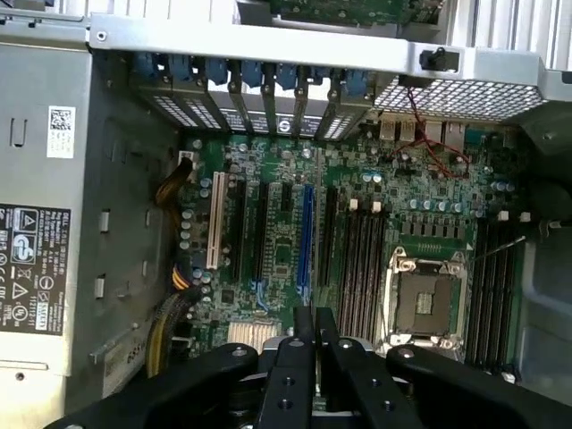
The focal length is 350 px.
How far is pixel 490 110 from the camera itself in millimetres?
263

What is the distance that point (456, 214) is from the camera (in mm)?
326

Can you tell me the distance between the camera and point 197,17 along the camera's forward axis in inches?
13.26

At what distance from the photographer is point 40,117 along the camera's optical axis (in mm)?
173

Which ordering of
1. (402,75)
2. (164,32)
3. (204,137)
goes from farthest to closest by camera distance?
(204,137) → (402,75) → (164,32)

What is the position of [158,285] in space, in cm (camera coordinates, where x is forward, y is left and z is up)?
(29.9, 10.8, -5.7)

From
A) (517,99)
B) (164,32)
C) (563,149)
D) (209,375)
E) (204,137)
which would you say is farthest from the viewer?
(204,137)

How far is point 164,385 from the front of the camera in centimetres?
8.6

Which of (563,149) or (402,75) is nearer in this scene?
(402,75)

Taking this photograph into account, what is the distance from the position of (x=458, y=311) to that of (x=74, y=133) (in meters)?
0.334

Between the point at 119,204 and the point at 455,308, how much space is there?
299mm

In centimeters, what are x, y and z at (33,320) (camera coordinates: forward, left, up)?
(17.7, 12.8, -5.2)

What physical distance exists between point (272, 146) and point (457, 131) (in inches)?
6.30

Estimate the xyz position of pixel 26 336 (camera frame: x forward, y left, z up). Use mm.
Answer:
(178, 133, -60)

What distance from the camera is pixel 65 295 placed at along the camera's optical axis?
17.8 cm

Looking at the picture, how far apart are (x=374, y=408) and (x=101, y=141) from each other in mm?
184

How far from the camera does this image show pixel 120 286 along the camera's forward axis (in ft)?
0.749

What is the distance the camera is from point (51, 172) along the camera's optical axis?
174 mm

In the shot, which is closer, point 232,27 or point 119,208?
point 232,27

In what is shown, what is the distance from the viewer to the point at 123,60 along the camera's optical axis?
201 millimetres

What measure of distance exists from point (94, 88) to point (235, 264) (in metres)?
0.182

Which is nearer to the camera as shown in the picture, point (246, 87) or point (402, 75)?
point (402, 75)

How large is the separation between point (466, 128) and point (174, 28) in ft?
0.826
